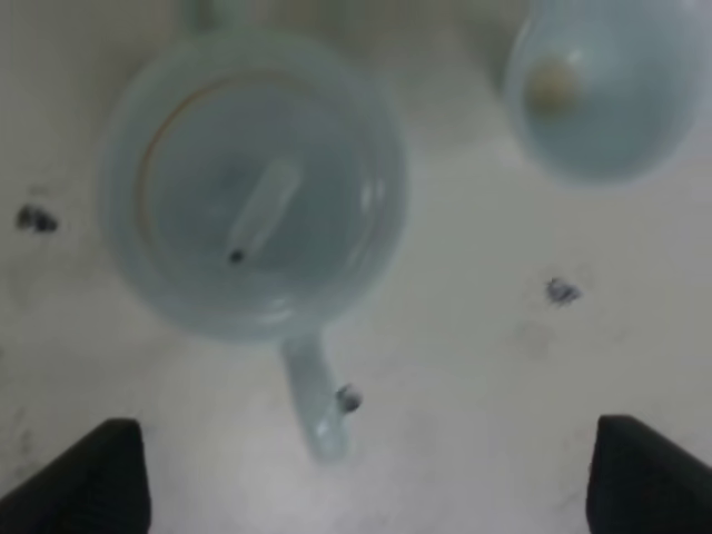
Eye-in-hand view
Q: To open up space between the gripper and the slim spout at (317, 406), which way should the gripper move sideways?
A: right
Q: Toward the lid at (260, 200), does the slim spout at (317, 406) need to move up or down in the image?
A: up
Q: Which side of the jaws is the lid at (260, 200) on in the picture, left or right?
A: left
